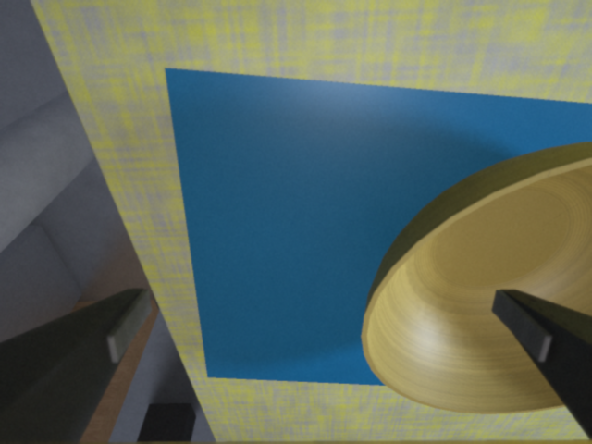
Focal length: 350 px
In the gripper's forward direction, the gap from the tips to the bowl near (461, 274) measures 5.0 inches.
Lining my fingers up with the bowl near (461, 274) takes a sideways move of 4.3 inches to the right.
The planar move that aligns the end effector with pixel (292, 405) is 0.4 inches to the left and 9.8 inches down.
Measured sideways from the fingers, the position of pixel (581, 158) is 3.7 inches to the right.
